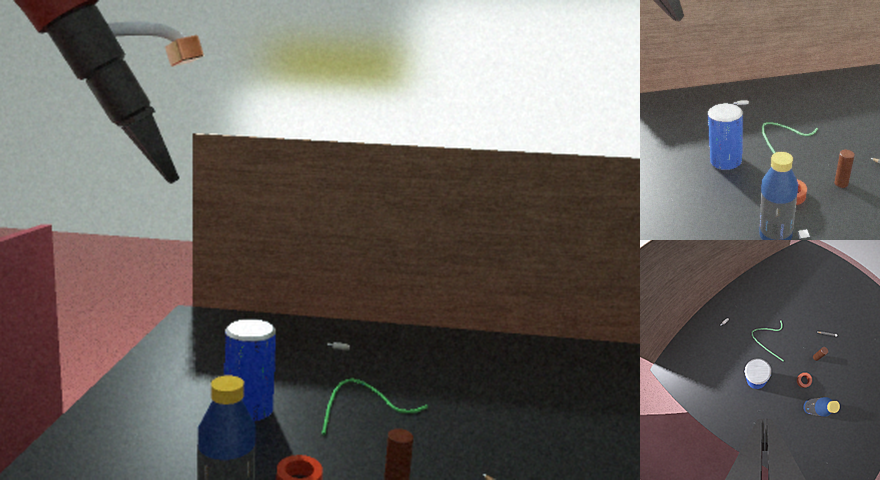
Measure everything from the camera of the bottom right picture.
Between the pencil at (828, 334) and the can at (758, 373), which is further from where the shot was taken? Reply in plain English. the pencil
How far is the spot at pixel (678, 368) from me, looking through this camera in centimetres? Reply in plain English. 45 cm, roughly.
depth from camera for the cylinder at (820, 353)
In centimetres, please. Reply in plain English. It's roughly 43 cm from the lens.
